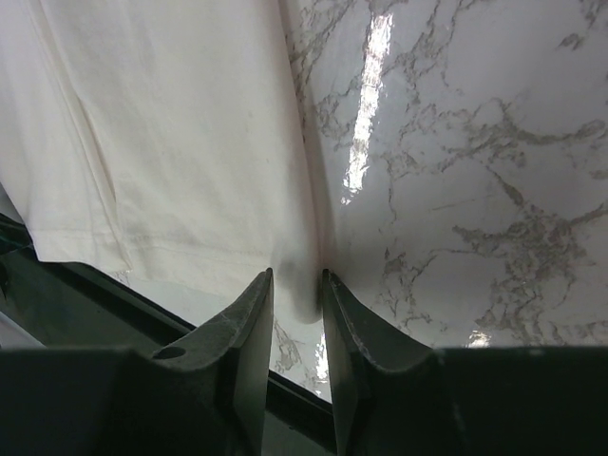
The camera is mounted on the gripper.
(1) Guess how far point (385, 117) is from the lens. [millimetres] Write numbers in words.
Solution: One hundred fifteen millimetres.
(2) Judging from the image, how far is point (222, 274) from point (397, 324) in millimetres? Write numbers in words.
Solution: Eighty-four millimetres.
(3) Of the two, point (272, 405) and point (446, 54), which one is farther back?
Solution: Point (272, 405).
